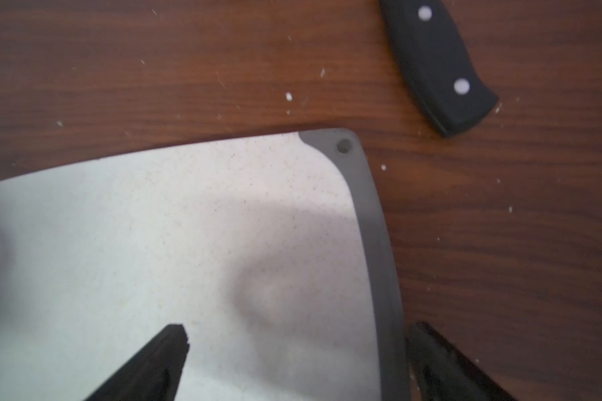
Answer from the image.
(1) If this photo were flipped left-to-right, on which side would the black handle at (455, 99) appear, right or left?
Solution: left
(2) Which side of the black handle do I put my fingers on to slide it closer to the gripper, left or right, in the camera view?
Solution: right
